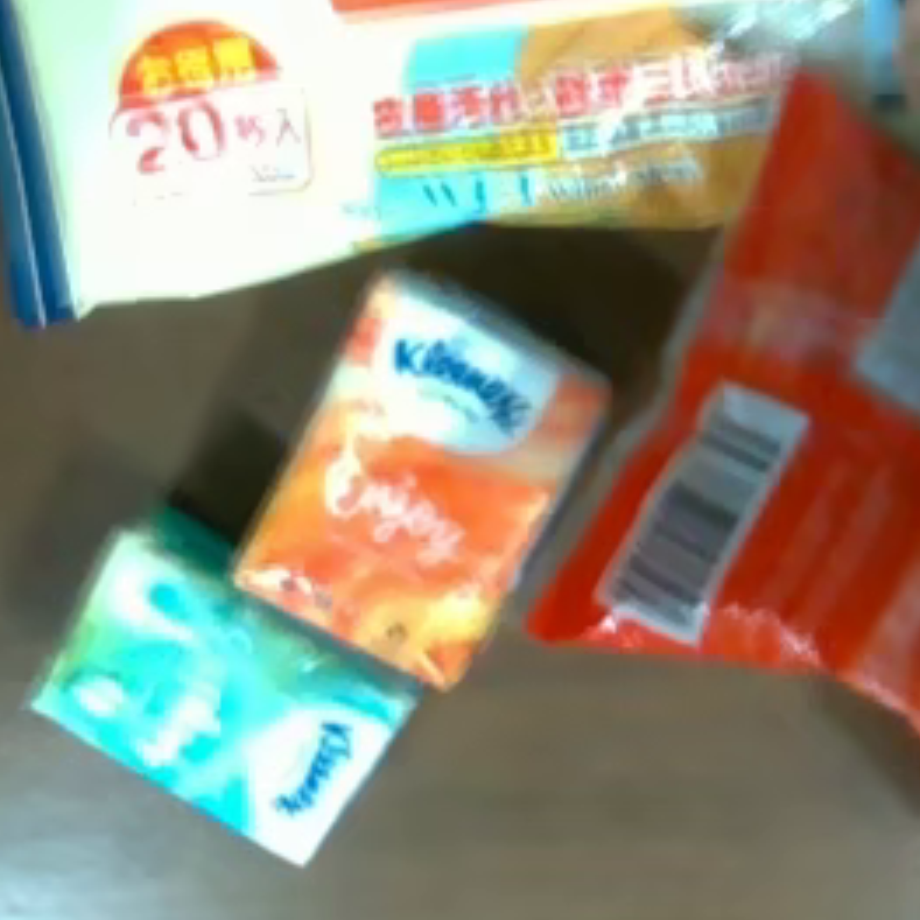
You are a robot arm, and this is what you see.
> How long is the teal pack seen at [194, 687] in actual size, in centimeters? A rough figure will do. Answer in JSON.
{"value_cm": 7}
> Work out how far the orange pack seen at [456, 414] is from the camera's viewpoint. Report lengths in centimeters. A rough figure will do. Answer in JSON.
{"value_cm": 23}
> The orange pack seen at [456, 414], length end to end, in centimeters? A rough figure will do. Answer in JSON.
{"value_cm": 8}
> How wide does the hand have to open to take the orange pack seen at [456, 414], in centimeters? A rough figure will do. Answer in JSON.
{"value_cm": 5}
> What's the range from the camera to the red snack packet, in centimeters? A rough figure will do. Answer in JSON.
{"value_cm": 21}
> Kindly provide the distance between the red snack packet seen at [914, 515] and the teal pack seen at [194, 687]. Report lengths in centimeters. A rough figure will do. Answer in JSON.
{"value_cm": 16}
